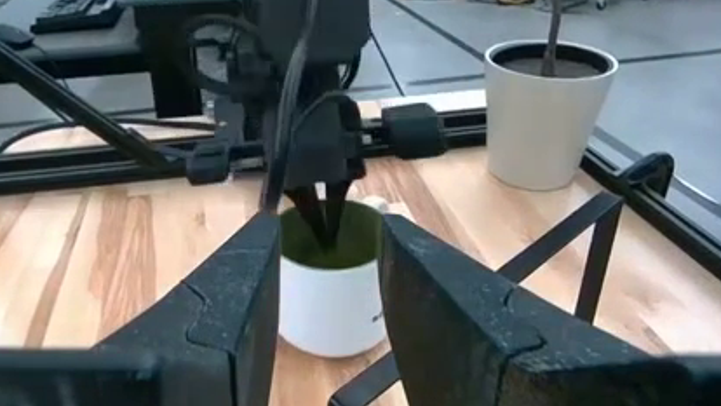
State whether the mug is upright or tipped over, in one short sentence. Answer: The mug is upright.
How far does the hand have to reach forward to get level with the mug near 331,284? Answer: The mug near 331,284: 23 cm.
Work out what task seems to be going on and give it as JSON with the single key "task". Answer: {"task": "handling a mug on a table with robot grippers"}
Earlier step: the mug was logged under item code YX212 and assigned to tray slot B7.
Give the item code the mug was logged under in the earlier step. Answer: YX212
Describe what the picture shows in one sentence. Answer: Dark gripper jaws in the foreground face a white mug with a green inside on a wooden tabletop, with another black robot arm reaching into it and a potted plant in a white pot behind.
